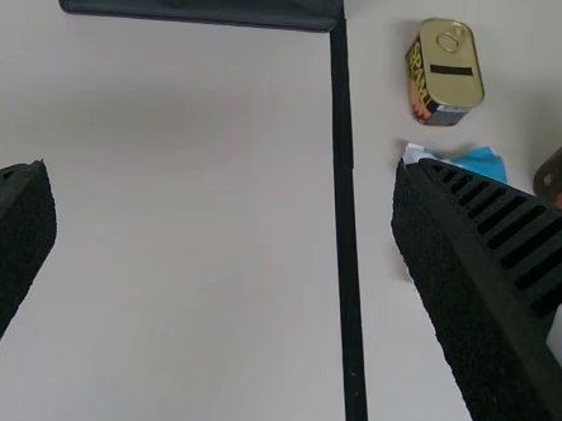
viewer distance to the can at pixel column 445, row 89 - 46.2 centimeters
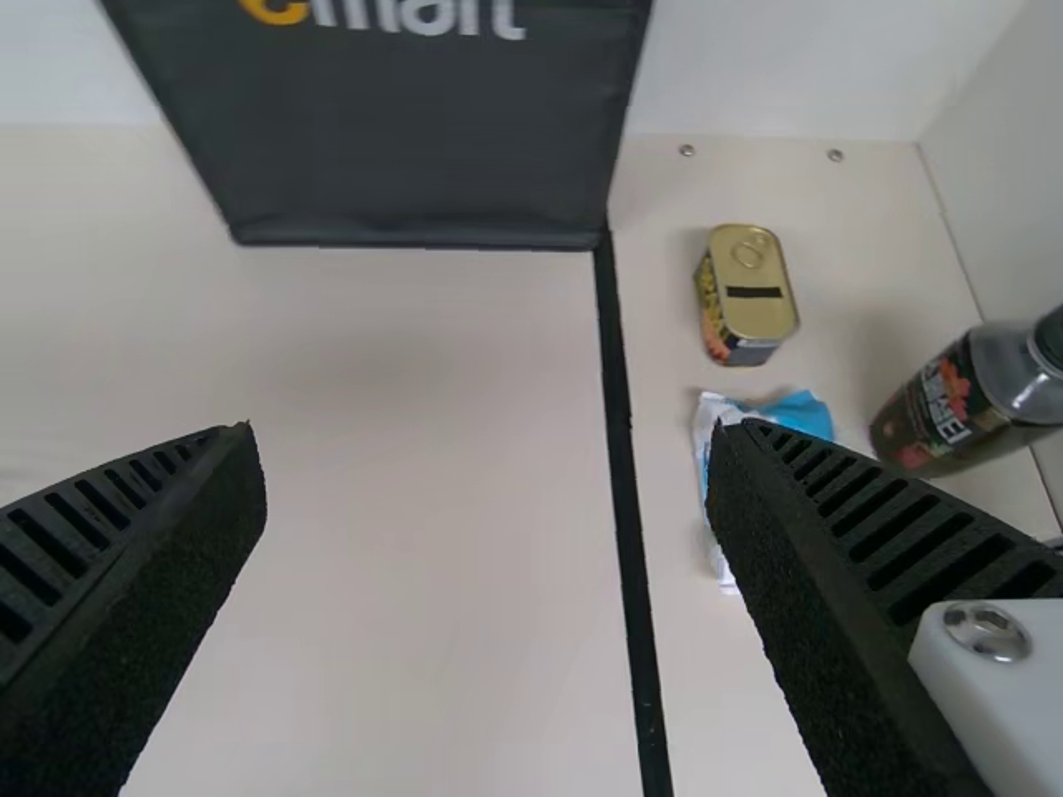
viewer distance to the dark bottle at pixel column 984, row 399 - 36.5 centimeters
